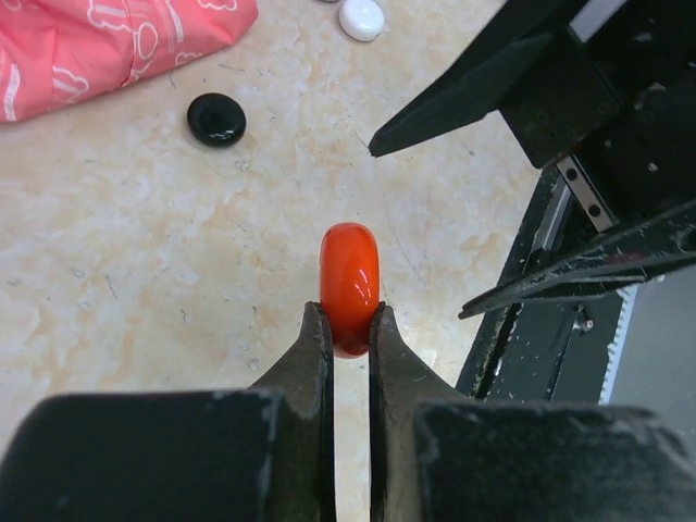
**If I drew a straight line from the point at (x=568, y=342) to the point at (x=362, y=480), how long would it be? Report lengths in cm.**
24.8 cm or so.

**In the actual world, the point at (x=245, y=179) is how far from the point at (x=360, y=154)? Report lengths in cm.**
I get 11.6 cm.

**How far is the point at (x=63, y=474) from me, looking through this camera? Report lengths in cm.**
It's 3.0 cm away.

